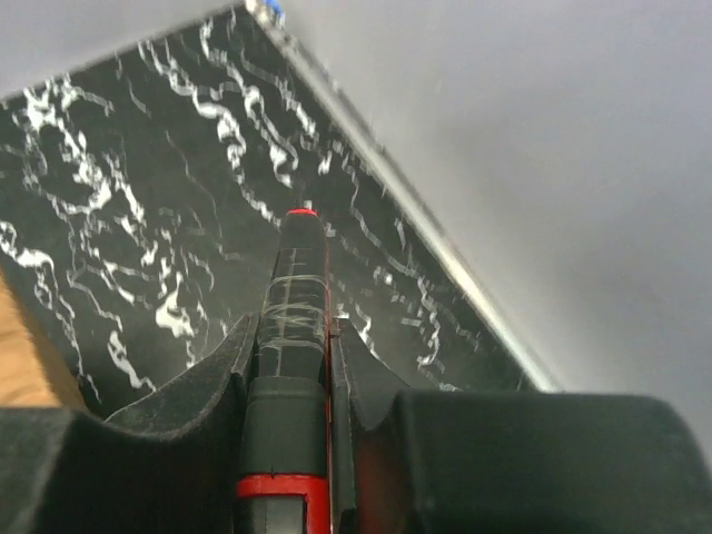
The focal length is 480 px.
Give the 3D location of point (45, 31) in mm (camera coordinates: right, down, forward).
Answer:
(-297, -225, 439)

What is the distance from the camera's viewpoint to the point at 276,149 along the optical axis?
482 mm

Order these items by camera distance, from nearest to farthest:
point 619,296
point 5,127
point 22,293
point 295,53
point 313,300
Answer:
point 313,300 < point 619,296 < point 22,293 < point 5,127 < point 295,53

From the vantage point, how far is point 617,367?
37.5 cm

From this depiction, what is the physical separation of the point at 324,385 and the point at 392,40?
0.38m

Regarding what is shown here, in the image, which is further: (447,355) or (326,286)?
(447,355)

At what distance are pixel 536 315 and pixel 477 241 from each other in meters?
0.08

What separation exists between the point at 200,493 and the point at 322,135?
0.46 m

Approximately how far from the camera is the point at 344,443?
8.2 cm

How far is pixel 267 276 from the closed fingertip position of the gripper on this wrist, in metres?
0.29

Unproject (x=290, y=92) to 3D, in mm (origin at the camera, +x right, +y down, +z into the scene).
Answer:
(-70, -185, 509)

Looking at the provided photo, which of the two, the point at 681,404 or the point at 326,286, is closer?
the point at 326,286

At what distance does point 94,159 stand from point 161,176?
69 mm

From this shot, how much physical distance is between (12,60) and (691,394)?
2.065 ft

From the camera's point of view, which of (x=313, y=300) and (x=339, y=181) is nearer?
(x=313, y=300)

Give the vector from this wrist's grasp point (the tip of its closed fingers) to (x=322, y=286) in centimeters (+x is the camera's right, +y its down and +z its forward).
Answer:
(0.9, -1.4, -1.2)

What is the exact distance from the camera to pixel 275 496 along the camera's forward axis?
8.7cm

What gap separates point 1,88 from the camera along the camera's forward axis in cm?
45.4

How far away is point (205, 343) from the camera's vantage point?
1.339ft

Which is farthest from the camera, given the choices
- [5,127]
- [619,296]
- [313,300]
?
[5,127]

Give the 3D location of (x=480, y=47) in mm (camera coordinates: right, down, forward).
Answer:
(85, -151, 338)

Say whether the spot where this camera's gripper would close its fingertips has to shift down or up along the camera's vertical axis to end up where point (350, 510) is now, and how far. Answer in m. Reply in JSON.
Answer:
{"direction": "down", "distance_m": 0.017}

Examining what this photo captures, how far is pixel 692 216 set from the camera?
27.2 centimetres

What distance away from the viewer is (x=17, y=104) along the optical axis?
460 millimetres

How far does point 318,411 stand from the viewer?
0.336 feet

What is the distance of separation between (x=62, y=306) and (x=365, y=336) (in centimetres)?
26.6

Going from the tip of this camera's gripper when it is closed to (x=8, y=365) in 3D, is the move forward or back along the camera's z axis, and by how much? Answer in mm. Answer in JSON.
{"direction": "forward", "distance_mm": 51}
